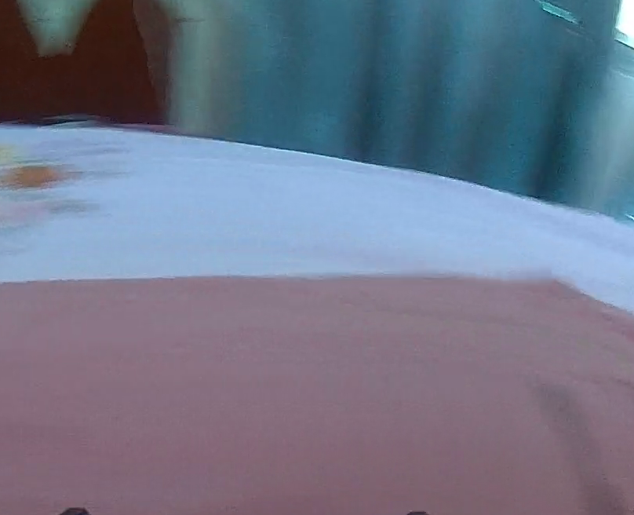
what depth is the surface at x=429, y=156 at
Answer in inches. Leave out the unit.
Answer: 51.5
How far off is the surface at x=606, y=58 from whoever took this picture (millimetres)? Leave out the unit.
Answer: 1115
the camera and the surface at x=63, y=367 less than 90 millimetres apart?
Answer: nope
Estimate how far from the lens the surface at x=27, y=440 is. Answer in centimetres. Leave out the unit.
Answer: 17.5
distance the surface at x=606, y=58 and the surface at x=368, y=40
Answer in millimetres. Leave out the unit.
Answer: 522
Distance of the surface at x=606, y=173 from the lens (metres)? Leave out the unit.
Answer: 1.306
